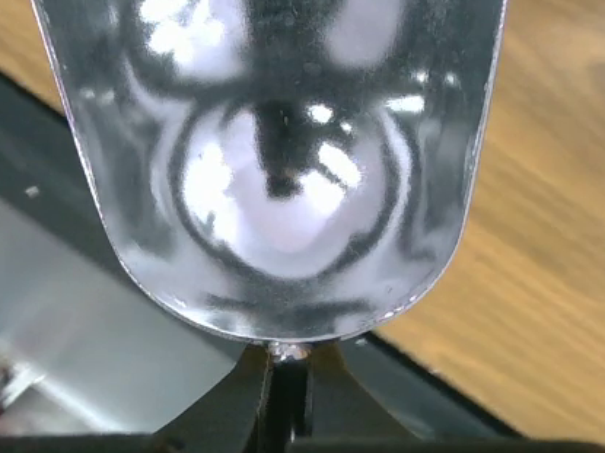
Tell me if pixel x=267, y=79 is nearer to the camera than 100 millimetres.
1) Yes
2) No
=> 1) Yes
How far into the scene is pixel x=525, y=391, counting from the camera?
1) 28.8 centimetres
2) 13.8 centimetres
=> 1) 28.8 centimetres
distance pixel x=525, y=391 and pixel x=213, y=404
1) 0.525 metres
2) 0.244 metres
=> 2) 0.244 metres
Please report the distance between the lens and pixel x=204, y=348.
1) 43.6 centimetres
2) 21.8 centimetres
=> 1) 43.6 centimetres
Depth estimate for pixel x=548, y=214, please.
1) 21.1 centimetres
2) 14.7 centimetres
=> 1) 21.1 centimetres
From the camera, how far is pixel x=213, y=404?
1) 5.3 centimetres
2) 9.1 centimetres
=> 2) 9.1 centimetres
